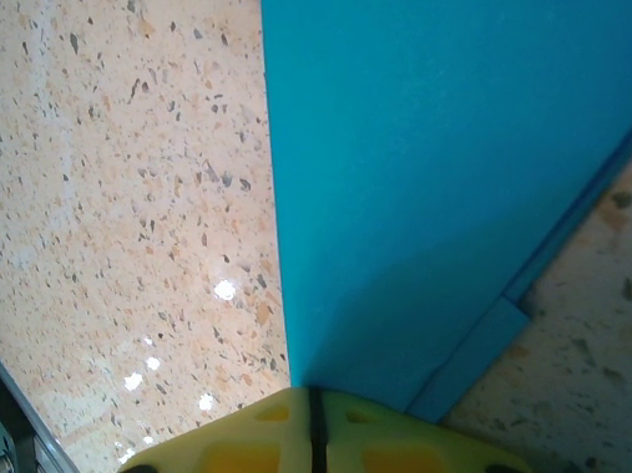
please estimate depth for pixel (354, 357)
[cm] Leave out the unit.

8.2

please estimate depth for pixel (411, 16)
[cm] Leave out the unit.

5.9

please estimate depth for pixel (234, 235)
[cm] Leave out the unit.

9.6

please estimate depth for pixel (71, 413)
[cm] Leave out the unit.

20.1

